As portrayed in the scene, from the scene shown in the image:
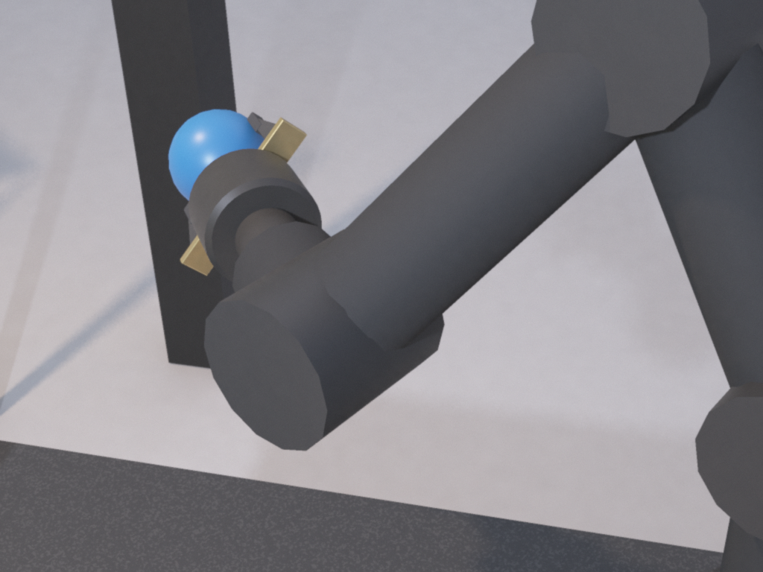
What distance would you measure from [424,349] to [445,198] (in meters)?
0.102

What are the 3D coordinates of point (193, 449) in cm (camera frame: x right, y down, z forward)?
(-34.3, 29.8, 201.2)

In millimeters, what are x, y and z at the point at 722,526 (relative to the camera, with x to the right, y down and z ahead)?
(560, 395, 1812)

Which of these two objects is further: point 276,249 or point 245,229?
point 245,229

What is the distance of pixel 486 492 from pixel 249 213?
1.313 m

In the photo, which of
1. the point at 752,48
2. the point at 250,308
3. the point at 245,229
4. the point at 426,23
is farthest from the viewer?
the point at 426,23

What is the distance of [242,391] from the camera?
575 mm

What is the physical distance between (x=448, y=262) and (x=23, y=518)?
42.0 centimetres

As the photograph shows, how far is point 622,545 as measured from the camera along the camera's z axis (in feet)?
2.441

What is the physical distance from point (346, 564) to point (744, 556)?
26.9 cm

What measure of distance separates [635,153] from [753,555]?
2554 mm

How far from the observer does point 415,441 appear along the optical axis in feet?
6.612

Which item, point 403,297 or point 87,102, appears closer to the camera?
point 403,297

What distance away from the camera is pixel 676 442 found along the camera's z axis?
1.993m

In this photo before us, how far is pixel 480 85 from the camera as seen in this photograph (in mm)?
3472

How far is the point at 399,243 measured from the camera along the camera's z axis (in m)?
0.532

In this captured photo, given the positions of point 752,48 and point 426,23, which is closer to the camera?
point 752,48

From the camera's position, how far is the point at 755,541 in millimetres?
567

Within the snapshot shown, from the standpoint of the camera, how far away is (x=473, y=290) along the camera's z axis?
2.446 m

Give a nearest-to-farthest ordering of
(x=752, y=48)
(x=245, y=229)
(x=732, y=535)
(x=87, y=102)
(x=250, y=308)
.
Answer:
1. (x=752, y=48)
2. (x=250, y=308)
3. (x=732, y=535)
4. (x=245, y=229)
5. (x=87, y=102)

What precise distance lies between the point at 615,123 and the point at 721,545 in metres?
1.441

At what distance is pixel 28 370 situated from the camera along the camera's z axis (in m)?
2.235

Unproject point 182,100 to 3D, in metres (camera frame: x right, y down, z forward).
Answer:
(-0.344, -0.322, 1.910)
